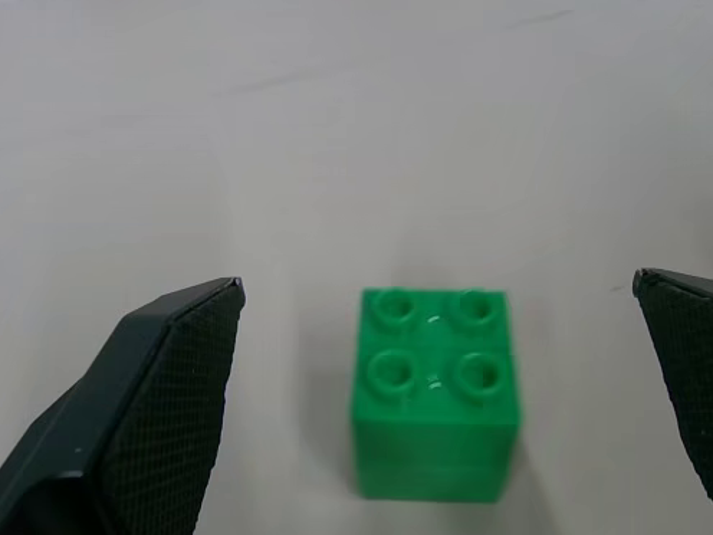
which nearer point (446, 504) vs point (229, 363): point (229, 363)
measured distance point (186, 307) to point (107, 400): 0.8 in
measured depth of point (186, 307): 3.2 in
measured distance the green cube near (434, 394) to point (347, 478): 1.5 in
the green cube near (434, 394) depth (from camera): 4.3 in
